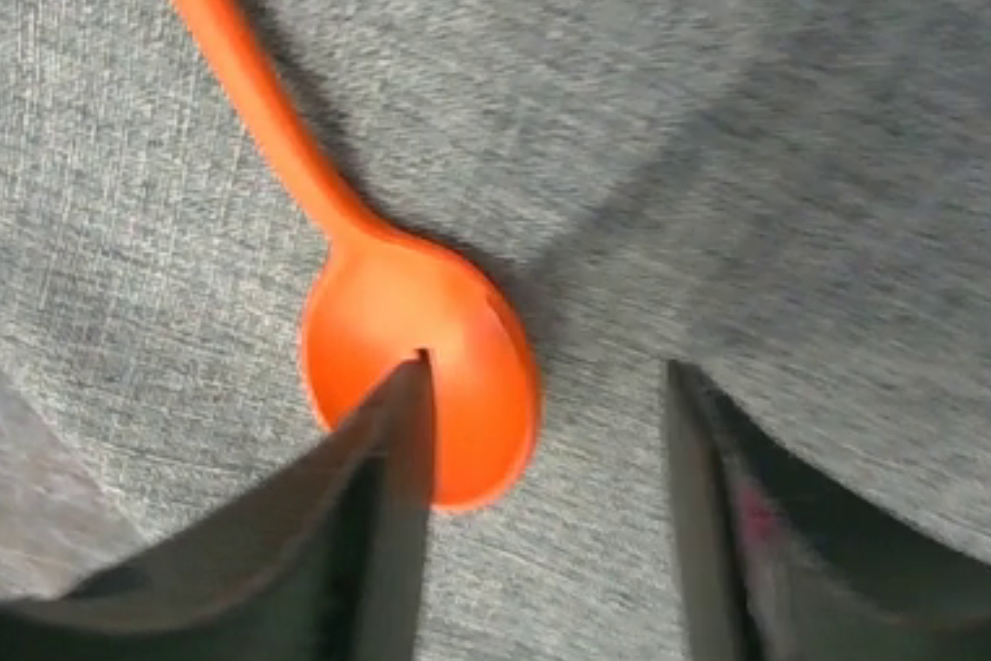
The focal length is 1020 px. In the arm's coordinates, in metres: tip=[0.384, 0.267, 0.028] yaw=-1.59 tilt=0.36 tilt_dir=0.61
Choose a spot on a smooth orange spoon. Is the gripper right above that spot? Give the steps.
Smooth orange spoon: at (391, 297)
Spot straight below the gripper: (568, 327)
Offset right in the image ≈ -0.026 m
Offset up in the image ≈ 0.005 m
Image right, in the arm's axes = (cos(yaw), sin(yaw)) = (cos(-1.59), sin(-1.59)) = (-0.019, -1.000)
Image up, in the arm's axes = (-sin(yaw), cos(yaw)) = (1.000, -0.019)
Move = offset right × image right + offset up × image up = -0.026 × (-0.019, -1.000) + 0.005 × (1.000, -0.019) = (0.005, 0.026) m
Target = tip + move = (0.384, 0.267) + (0.005, 0.026) = (0.389, 0.293) m
Length of the move = √(0.005² + 0.026²) = 0.026 m
Lined up (within 0.02 m)? 0.026 ≥ 0.02, so no
